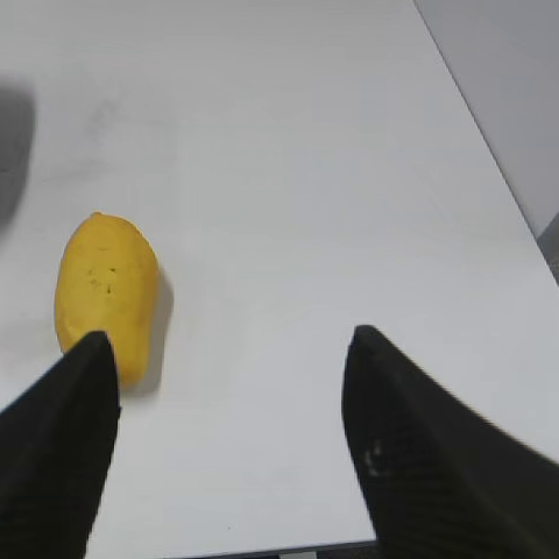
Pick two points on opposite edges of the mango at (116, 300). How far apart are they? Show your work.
Real size ≈ 5.7 cm
Edge pixels: (55, 292), (153, 306)
Apparent size = √((153 − 55)² + (306 − 292)²) = 99 px
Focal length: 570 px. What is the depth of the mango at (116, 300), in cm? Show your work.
Depth = focal length × real size / apparent size = 570 × 5.7 / 99 = 32.8 cm
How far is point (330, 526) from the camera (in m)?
0.304
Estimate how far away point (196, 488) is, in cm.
31.4
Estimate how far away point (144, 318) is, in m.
0.336
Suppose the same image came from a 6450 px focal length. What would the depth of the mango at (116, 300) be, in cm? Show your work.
Depth = focal length × real size / apparent size = 6450 × 5.7 / 99 = 371.4 cm
